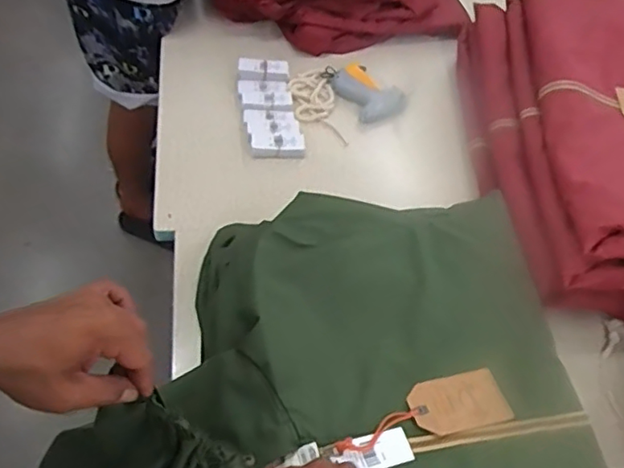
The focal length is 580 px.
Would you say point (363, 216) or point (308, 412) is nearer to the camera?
point (308, 412)

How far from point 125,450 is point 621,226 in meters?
0.589

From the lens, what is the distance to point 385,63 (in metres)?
1.034

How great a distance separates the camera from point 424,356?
627 mm

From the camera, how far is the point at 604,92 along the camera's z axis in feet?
2.849

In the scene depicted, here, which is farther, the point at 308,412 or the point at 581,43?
the point at 581,43

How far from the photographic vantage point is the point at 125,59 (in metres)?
1.044

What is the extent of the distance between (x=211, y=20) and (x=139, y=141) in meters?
0.322

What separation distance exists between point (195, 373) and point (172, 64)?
2.004ft

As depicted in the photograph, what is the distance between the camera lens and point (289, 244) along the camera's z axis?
653mm

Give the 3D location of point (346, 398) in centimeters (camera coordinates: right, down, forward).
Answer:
(3.4, 16.3, 57.6)

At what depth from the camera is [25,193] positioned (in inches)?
72.74

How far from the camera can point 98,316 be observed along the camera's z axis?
1.303ft

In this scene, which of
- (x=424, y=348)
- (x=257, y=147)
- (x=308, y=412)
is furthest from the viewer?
(x=257, y=147)

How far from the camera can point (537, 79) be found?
887 millimetres

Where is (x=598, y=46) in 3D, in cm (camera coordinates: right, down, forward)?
(44.6, -29.2, 91.2)

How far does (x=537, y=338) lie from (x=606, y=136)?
0.363m

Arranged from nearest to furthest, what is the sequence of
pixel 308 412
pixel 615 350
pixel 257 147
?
pixel 308 412
pixel 615 350
pixel 257 147

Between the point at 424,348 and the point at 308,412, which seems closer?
the point at 308,412

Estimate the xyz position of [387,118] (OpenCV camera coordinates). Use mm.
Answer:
(125, -190, 961)

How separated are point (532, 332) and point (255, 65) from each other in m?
0.607

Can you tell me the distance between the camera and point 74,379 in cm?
39.1

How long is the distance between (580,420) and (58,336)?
48.9 cm
